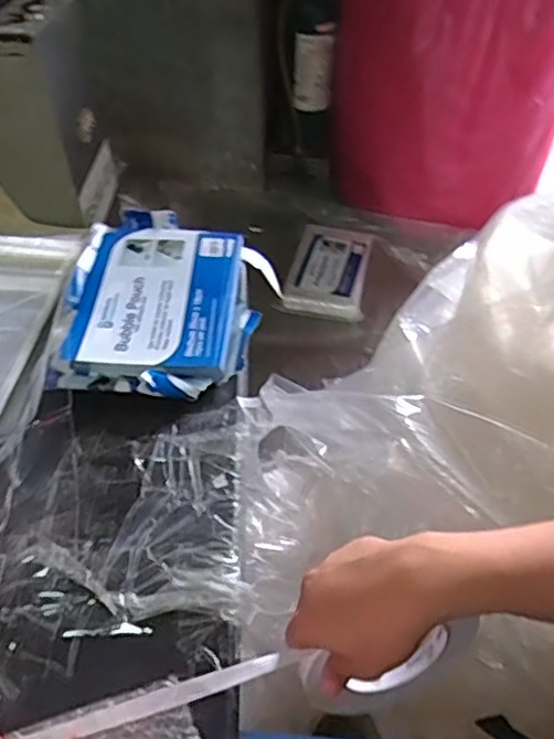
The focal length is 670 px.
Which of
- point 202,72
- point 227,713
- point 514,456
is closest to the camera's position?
point 227,713

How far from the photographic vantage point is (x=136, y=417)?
642 millimetres

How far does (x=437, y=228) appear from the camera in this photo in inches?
73.47

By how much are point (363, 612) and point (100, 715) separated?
20.2 centimetres

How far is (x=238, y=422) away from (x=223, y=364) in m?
0.062

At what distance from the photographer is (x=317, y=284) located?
5.621ft

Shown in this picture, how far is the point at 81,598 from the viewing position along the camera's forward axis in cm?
54.3

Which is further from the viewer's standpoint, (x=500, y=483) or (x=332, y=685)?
(x=500, y=483)

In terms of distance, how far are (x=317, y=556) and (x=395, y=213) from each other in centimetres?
132.6

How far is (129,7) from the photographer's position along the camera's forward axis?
1.577 metres

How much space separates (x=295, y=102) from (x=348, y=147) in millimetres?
232

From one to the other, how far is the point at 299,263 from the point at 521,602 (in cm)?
146.7

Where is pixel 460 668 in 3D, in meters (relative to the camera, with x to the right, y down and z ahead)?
(0.150, 0.239, 0.567)

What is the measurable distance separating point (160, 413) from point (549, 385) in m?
0.360

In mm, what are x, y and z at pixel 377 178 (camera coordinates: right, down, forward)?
(285, -541, 1826)

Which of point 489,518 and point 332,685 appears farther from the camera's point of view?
point 489,518

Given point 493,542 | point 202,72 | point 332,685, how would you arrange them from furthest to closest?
point 202,72 > point 332,685 > point 493,542

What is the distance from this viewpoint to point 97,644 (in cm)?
52.5

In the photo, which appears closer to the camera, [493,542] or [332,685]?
[493,542]

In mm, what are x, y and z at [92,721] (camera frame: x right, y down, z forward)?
(-120, 228, 475)

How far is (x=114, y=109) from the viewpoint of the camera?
179.9cm

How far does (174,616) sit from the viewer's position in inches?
21.11

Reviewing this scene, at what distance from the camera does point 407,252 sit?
178.8 cm
